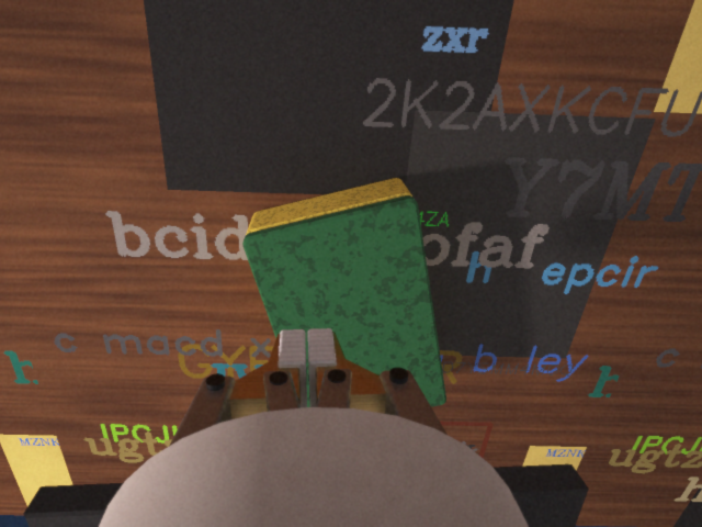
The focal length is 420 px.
<question>The sponge seen at x=352, y=278 — depth?</question>
<answer>15.7 centimeters.</answer>
<question>How much distance separates the camera from pixel x=385, y=220?</question>
<answer>14.8 centimeters.</answer>
<question>Distance between pixel x=535, y=223 and the sponge seen at x=352, y=278 please</question>
<answer>8.7 centimeters.</answer>
<question>I'd like to know the distance between pixel x=439, y=195 and pixel x=11, y=183.</question>
<answer>17.6 centimeters.</answer>
<question>How far off is pixel x=439, y=195 from whoever took this picture?</question>
<answer>17.8 centimeters.</answer>
